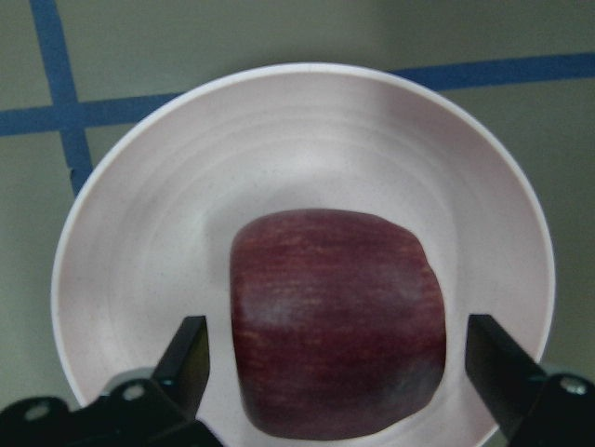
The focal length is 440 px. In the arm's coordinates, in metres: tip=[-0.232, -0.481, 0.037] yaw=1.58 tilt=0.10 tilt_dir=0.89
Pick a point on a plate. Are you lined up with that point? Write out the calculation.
Plate: pixel (265, 140)
Spot straight below the gripper: (336, 327)
Offset right in the image ≈ -0.024 m
Offset up in the image ≈ 0.066 m
Image right, in the arm's axes = (cos(yaw), sin(yaw)) = (cos(1.58), sin(1.58)) = (-0.009, 1.000)
Image up, in the arm's axes = (-sin(yaw), cos(yaw)) = (-1.000, -0.009)
Move = offset right · image right + offset up · image up = -0.024 · (-0.009, 1.000) + 0.066 · (-1.000, -0.009) = (-0.066, -0.025) m
New position = tip + move = (-0.232, -0.481) + (-0.066, -0.025) = (-0.298, -0.506) m
Length of the move = √((-0.066)² + (-0.025)²) = 0.071 m
Lined up (within 0.02 m)? 0.071 ≥ 0.02, so no
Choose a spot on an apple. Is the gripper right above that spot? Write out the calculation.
Apple: pixel (339, 331)
Spot straight below the gripper: (336, 327)
Offset right in the image ≈ -0.004 m
Offset up in the image ≈ 0.021 m
Image right, in the arm's axes = (cos(yaw), sin(yaw)) = (cos(1.58), sin(1.58)) = (-0.009, 1.000)
Image up, in the arm's axes = (-sin(yaw), cos(yaw)) = (-1.000, -0.009)
Move = offset right · image right + offset up · image up = -0.004 · (-0.009, 1.000) + 0.021 · (-1.000, -0.009) = (-0.021, -0.004) m
New position = tip + move = (-0.232, -0.481) + (-0.021, -0.004) = (-0.253, -0.485) m
Length of the move = √((-0.021)² + (-0.004)²) = 0.021 m
Lined up (within 0.02 m)? 0.021 ≥ 0.02, so no
